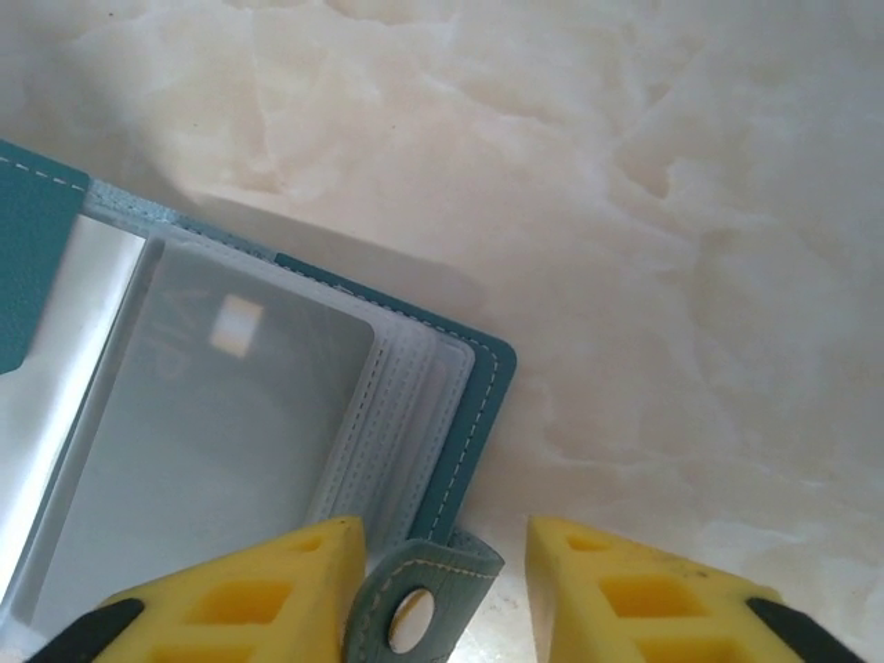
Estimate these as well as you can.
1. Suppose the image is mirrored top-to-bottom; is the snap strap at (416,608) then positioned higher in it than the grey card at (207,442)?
yes
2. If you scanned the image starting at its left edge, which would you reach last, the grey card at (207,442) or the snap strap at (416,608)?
the snap strap
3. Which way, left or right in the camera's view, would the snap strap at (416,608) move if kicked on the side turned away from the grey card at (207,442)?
left
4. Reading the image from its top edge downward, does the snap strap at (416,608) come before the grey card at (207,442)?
no
